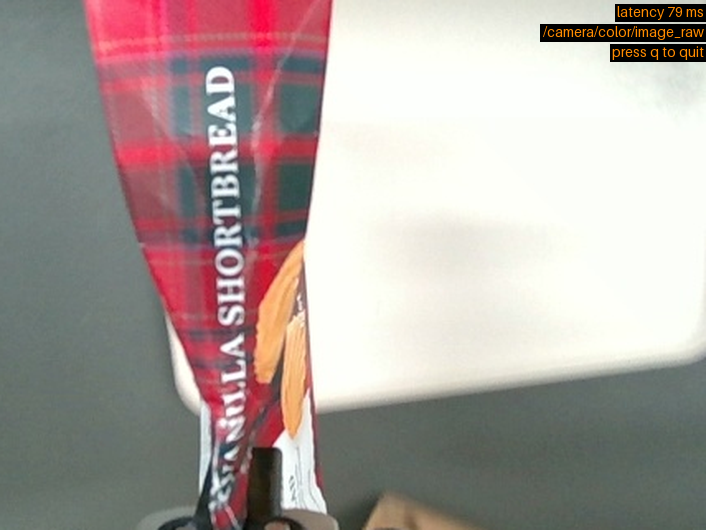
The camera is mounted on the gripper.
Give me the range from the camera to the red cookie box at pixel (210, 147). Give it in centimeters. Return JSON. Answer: {"result_cm": 11}
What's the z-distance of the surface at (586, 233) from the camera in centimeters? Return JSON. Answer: {"result_cm": 45}
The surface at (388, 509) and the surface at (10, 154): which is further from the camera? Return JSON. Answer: {"result": "surface at (388, 509)"}
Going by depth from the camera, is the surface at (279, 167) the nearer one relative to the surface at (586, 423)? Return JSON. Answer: {"result": true}
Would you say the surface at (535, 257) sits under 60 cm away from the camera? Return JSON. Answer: {"result": true}
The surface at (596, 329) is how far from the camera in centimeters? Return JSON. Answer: {"result_cm": 47}
